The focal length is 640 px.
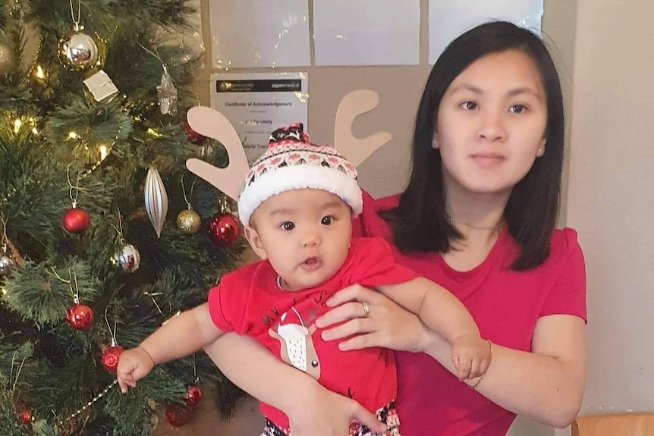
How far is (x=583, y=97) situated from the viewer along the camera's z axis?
159 cm

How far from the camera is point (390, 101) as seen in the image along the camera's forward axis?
1818 mm

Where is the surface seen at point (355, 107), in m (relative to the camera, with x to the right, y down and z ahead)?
(0.06, -0.22, 1.28)

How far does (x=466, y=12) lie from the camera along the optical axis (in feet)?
5.74

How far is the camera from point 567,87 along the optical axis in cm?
159

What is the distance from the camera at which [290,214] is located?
3.36ft

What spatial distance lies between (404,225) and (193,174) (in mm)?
484

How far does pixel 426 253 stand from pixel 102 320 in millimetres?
675

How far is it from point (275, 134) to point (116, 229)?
0.40 metres

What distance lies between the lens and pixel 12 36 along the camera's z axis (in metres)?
1.21

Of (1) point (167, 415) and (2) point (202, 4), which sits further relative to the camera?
(2) point (202, 4)

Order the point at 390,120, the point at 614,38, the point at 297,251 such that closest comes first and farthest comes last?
the point at 297,251 → the point at 614,38 → the point at 390,120

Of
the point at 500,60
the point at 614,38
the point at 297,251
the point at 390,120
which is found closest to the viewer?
the point at 297,251

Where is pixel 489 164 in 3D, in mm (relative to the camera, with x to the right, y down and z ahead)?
(299, -99, 1171)

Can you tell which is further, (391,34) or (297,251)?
(391,34)

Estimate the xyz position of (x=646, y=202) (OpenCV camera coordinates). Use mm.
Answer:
(807, -38, 1610)

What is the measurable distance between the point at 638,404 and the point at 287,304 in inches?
46.2

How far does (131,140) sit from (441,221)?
0.66 metres

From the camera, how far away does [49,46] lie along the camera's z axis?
127 centimetres

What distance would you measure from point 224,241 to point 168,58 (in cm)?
41

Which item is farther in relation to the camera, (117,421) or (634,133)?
(634,133)

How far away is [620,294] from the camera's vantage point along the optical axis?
65.3 inches

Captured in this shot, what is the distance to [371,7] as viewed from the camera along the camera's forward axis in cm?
178
